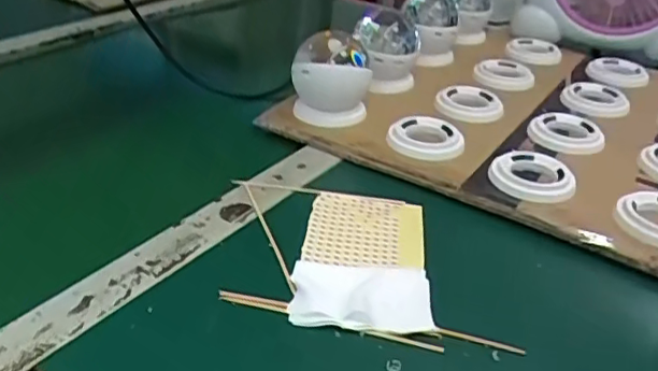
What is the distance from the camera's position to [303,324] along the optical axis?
15.87 inches

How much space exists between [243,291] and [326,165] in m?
0.232

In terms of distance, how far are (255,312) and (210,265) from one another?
0.058 meters

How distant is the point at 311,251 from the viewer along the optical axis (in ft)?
1.560

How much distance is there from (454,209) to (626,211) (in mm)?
139

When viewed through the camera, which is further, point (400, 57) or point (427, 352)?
point (400, 57)

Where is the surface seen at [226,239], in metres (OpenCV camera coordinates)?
(-0.078, 0.041, 0.478)

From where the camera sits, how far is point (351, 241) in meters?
0.489

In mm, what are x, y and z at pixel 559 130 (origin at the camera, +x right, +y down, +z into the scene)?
(245, -58, 667)

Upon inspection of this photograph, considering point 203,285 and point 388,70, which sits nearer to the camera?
point 203,285

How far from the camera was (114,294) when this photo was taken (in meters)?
0.420

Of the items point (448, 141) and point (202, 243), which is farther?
point (448, 141)

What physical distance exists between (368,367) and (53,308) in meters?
0.204

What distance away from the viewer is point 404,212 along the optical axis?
0.531 meters

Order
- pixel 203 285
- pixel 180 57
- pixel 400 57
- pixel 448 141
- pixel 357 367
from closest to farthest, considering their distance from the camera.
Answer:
pixel 357 367 < pixel 203 285 < pixel 448 141 < pixel 400 57 < pixel 180 57

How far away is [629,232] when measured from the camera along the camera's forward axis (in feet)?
1.628

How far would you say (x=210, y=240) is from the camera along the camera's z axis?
0.475m

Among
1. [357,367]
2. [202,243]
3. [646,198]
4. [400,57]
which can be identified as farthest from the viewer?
[400,57]

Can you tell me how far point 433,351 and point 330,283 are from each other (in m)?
0.081

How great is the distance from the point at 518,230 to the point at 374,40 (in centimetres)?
27.7

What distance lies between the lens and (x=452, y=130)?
0.625 metres

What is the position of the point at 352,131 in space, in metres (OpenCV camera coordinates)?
(0.023, -0.054, 0.630)

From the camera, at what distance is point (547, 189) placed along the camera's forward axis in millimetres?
539
